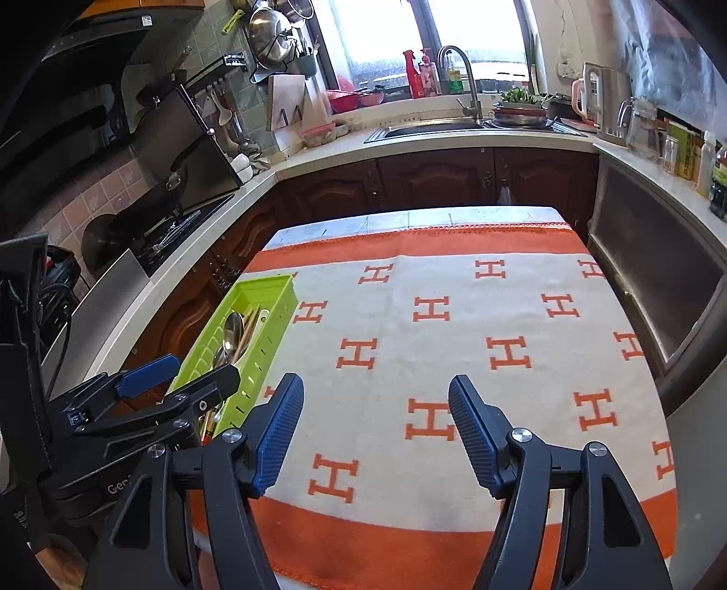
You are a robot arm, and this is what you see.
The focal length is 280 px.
### How far off is the cabinet doors at x=432, y=177 from whoever took this picture, in cm? Leave out the unit.
79

### With pixel x=490, y=467 as zero, what's the depth of pixel x=375, y=89, in cm? Leave out the unit.
95

### Depth estimate for pixel x=557, y=453, please. Measure in cm. Leave out the unit.
7

### I need to know: is pixel x=256, y=86 nearer the camera than pixel x=276, y=296 is? Write 1 for yes and 0 for no.
0

### Of pixel x=586, y=433 and pixel x=284, y=251, which sits deeper in the scene?
pixel x=284, y=251

### How far does pixel x=557, y=453 sit from the cabinet doors at x=432, y=177, in cm? Leave out the unit.
87

